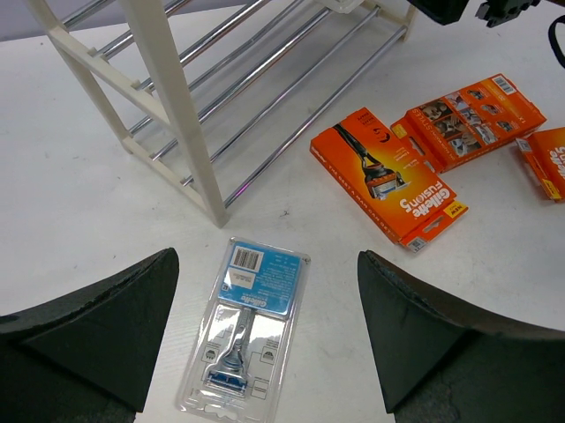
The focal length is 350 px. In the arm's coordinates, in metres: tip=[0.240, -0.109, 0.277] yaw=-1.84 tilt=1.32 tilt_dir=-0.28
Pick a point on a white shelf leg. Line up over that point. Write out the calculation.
White shelf leg: pixel (146, 17)
Where the gripper would land: (272, 330)
Offset right in the image: about -0.065 m
Offset up in the image: about 0.117 m
Image right, in the arm's axes = (cos(yaw), sin(yaw)) = (cos(-1.84), sin(-1.84)) = (-0.266, -0.964)
Image up, in the arm's axes = (-sin(yaw), cos(yaw)) = (0.964, -0.266)
Move = offset right * image right + offset up * image up = -0.065 * (-0.266, -0.964) + 0.117 * (0.964, -0.266) = (0.130, 0.032) m
New position = tip + move = (0.240, -0.109) + (0.130, 0.032) = (0.370, -0.077) m
Distance to move = sqrt(0.130^2 + 0.032^2) = 0.134 m
Lined up before the move (within 0.02 m)? 0.134 >= 0.02, so no
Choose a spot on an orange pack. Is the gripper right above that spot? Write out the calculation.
Orange pack: pixel (383, 175)
Where the gripper would land: (272, 330)
Offset right in the image: about 0.137 m
Offset up in the image: about 0.188 m
Image right, in the arm's axes = (cos(yaw), sin(yaw)) = (cos(-1.84), sin(-1.84)) = (-0.266, -0.964)
Image up, in the arm's axes = (-sin(yaw), cos(yaw)) = (0.964, -0.266)
Move = offset right * image right + offset up * image up = 0.137 * (-0.266, -0.964) + 0.188 * (0.964, -0.266) = (0.145, -0.182) m
New position = tip + move = (0.240, -0.109) + (0.145, -0.182) = (0.385, -0.291) m
Distance to move = sqrt(0.145^2 + (-0.182)^2) = 0.233 m
Lined up (within 0.02 m)? 0.233 >= 0.02, so no
